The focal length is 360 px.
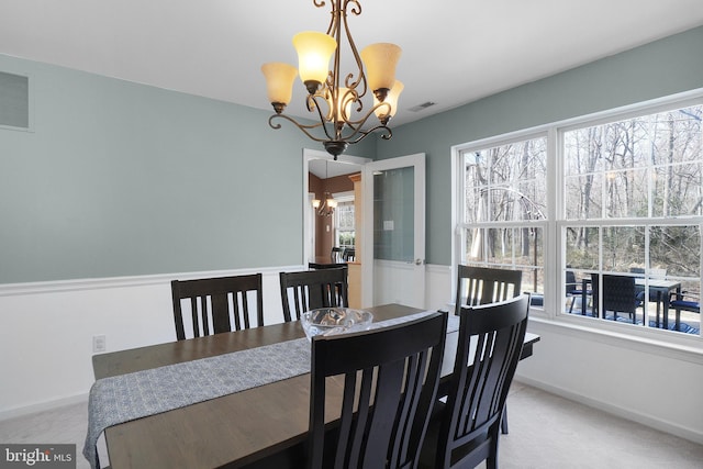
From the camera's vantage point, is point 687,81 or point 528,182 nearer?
point 687,81

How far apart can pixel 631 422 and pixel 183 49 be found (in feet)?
12.8

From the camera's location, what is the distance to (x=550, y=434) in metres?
2.28

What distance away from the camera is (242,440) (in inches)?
35.6

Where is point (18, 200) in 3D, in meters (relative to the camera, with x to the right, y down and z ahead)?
(-2.36, -0.24, 2.56)

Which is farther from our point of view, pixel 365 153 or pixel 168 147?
pixel 365 153

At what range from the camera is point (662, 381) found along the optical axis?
2.31 m

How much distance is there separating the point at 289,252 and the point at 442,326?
117 inches

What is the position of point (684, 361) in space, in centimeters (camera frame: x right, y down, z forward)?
(205, 78, 223)

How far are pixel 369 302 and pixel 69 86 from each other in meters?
3.41

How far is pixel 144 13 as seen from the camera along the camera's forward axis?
2.06 metres

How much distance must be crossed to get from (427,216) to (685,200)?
6.72 feet

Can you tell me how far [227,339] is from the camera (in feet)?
5.66

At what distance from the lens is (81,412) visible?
8.50 feet

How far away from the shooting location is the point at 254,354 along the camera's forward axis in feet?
5.01

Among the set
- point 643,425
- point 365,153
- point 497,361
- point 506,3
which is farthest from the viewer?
point 365,153

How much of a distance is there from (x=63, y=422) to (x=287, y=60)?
116 inches

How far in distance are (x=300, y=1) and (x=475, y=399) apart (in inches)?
82.5

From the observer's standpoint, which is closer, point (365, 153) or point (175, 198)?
point (175, 198)

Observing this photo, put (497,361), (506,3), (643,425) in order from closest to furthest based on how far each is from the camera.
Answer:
1. (497,361)
2. (506,3)
3. (643,425)

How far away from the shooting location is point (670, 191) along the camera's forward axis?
240 centimetres

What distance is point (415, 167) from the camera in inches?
153

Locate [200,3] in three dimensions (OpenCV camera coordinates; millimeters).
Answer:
(-822, -1256, 1970)
